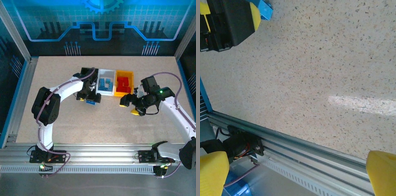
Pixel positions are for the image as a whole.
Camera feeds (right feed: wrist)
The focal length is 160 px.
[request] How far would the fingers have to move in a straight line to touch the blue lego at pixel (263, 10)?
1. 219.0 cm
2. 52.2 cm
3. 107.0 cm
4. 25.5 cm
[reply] 4
